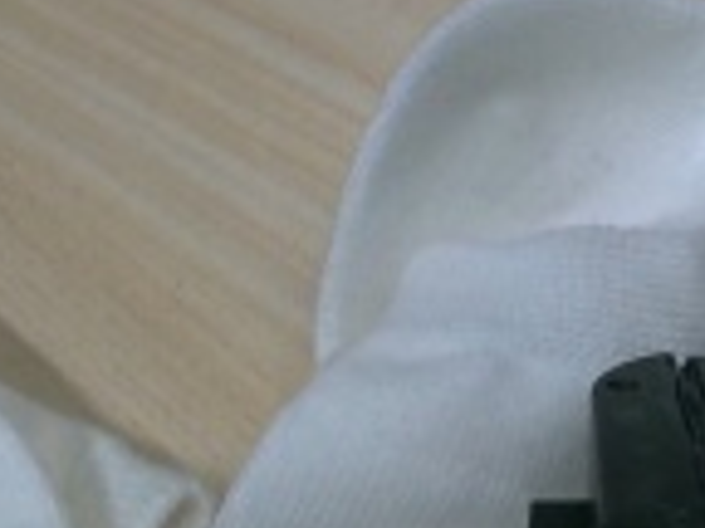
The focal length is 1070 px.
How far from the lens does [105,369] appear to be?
14.0 cm

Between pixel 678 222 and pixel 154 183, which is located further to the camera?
pixel 154 183

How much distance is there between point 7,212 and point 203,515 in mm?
59

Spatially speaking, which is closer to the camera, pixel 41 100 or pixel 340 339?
pixel 340 339

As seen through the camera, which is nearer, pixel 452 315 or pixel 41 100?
pixel 452 315

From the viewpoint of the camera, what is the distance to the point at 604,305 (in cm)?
10.0

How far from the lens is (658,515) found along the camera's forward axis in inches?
2.79

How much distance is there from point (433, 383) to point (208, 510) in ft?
0.118

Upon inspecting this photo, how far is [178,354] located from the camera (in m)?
0.138

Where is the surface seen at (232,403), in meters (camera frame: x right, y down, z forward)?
(-0.014, 0.017, 0.132)

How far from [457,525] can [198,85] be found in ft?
0.296

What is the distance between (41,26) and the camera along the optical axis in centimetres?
17.8

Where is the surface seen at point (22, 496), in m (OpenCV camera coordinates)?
(-0.032, 0.024, 0.113)

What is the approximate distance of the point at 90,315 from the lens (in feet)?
0.476

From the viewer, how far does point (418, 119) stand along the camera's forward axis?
0.121 metres

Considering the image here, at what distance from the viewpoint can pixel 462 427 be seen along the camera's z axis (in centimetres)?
9.6

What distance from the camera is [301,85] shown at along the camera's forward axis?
0.520 feet

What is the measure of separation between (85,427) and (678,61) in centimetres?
7.9

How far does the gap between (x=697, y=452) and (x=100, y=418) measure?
0.079 metres

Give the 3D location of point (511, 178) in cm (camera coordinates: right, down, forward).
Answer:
(1.8, -1.0, 12.0)

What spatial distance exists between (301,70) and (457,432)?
79mm
